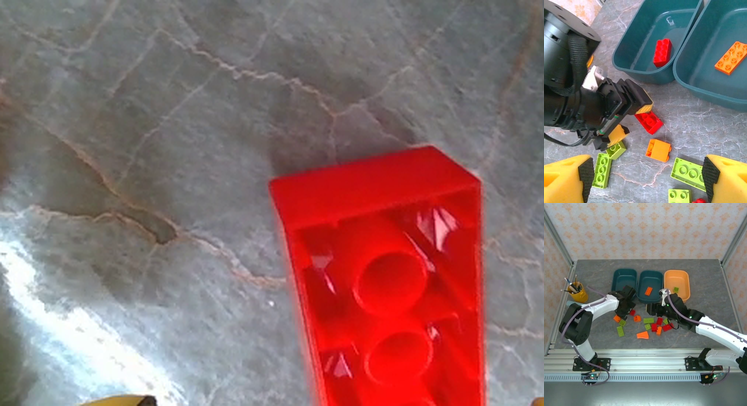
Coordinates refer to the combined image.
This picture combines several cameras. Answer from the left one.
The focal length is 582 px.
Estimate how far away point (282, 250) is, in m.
0.11
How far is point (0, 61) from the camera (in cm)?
8.9
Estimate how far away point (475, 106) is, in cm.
11.1
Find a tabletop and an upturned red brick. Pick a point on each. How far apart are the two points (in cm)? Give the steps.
Tabletop: at (162, 33), depth ≈ 9.3 cm
Upturned red brick: at (383, 327), depth ≈ 10.0 cm
Offset across the image ≈ 6.1 cm
Depth offset = 10.0 - 9.3 = 0.7 cm
Total distance = √(offset across the image² + depth offset²) = √(6.1² + 0.7²) = 6.1 cm
